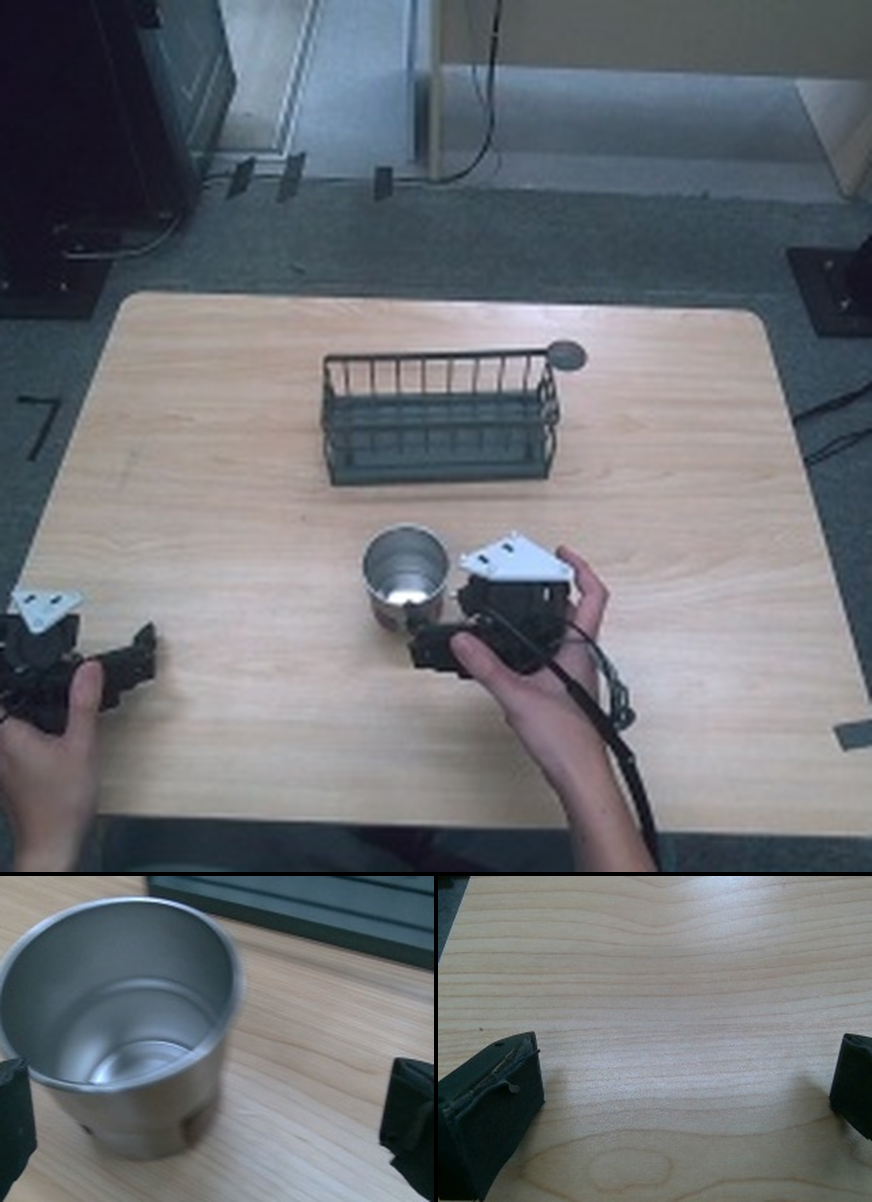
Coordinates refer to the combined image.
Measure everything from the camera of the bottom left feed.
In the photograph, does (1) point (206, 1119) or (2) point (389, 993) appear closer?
(1) point (206, 1119)

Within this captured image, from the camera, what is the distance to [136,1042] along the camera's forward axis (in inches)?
7.40

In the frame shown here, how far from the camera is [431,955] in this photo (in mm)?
222

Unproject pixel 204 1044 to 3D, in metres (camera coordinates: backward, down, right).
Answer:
(-0.103, 0.001, -0.004)

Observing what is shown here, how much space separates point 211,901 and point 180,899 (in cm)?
2.4

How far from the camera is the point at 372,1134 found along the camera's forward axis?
0.576 ft

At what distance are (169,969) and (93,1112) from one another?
0.077 metres

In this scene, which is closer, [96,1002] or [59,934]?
[59,934]

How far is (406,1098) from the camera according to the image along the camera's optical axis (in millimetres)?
83

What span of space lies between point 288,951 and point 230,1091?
0.101m

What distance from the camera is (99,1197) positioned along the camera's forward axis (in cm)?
15.8

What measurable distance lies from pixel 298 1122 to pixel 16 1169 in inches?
5.16

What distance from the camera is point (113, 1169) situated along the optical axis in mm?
165

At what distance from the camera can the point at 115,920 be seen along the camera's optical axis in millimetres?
146

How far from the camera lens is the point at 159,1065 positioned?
19.1 centimetres

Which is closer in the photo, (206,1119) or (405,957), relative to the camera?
(206,1119)

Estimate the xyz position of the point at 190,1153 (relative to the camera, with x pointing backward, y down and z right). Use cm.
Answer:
(-16.9, 5.2, -1.2)

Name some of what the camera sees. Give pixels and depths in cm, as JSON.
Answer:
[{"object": "steel cup", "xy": [117, 1022], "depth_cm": 17.7}]
